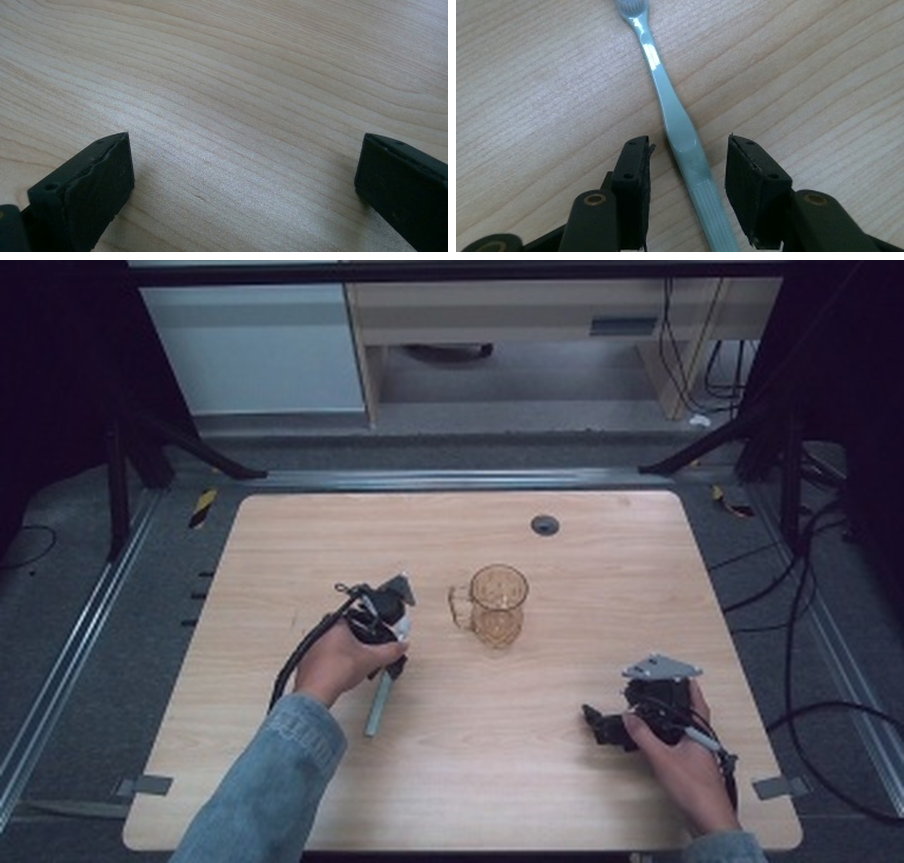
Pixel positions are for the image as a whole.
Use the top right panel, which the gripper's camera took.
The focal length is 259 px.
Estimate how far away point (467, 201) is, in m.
0.119
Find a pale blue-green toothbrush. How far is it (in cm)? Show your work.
Pixel: (671, 112)
Edge pixels: (671, 146), (698, 137)
Apparent size = √((698 - 671)² + (146 - 137)²) = 28 px
Physical size ≈ 1.3 cm
Depth = focal length · physical size / apparent size = 259 · 1.3 / 28 = 12.0 cm
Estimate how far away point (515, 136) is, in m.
0.115
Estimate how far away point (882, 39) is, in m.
0.114
